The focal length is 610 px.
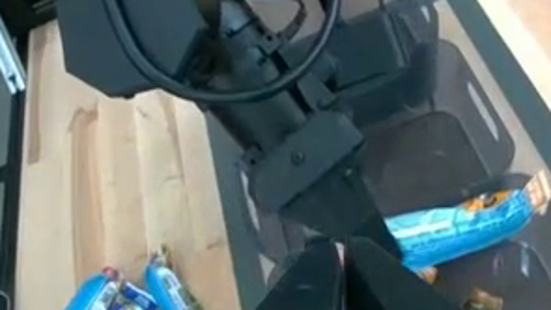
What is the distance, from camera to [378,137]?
543 mm

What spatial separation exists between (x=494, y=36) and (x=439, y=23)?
5.6 centimetres

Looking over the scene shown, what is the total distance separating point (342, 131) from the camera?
10.64 inches

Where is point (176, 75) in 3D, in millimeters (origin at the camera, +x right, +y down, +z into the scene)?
(-42, -34, 266)

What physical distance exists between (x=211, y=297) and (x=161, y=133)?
0.663 feet

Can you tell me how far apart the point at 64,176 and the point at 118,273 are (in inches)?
6.40

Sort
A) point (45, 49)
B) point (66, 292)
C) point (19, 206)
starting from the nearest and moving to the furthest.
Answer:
1. point (66, 292)
2. point (19, 206)
3. point (45, 49)

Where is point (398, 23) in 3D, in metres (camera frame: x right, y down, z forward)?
(0.122, -0.130, 0.604)

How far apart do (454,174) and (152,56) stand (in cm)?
31.4

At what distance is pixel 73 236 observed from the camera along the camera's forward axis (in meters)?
0.599

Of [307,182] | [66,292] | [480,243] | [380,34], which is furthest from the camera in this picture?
[380,34]

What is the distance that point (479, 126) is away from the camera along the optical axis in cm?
51.6

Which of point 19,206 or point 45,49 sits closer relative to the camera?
point 19,206

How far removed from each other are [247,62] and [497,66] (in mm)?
310

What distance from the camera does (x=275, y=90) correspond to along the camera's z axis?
0.296 m

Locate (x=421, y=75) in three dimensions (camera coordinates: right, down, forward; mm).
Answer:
(135, -73, 561)

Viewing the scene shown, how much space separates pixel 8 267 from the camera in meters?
0.603

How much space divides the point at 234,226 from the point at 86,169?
7.74 inches

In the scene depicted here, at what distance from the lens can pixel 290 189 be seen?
275 mm

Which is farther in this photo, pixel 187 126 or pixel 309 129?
pixel 187 126

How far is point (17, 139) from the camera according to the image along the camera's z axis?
710 mm

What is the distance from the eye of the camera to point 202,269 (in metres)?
0.529

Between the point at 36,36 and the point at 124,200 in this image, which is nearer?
the point at 124,200
